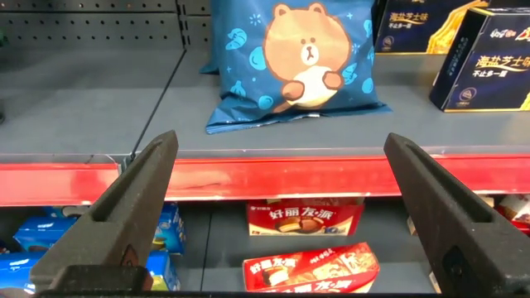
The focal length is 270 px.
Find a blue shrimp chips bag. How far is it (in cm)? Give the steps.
Location: (295, 55)
Edge pixels: (219, 66), (372, 46)
Size in pixels = √((372 − 219)² + (66 − 46)²) = 154 px
True size ≈ 15.5 cm
Distance = focal length × true size ÷ size in pixels = 270 × 15.5 ÷ 154 = 27.2 cm
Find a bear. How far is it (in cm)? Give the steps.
Location: (306, 40)
Edge pixels: (265, 59), (351, 51)
Size in pixels = √((351 − 265)² + (59 − 51)²) = 86 px
True size ≈ 8.4 cm
Distance = focal length × true size ÷ size in pixels = 270 × 8.4 ÷ 86 = 26.4 cm
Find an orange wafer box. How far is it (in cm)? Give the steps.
Location: (337, 269)
Edge pixels: (245, 285), (378, 265)
Size in pixels = √((378 − 245)² + (285 − 265)²) = 134 px
True size ≈ 24.0 cm
Distance = focal length × true size ÷ size in pixels = 270 × 24.0 ÷ 134 = 48.4 cm
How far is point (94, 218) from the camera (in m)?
0.075
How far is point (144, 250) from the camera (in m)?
0.088
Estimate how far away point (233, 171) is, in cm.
25.6
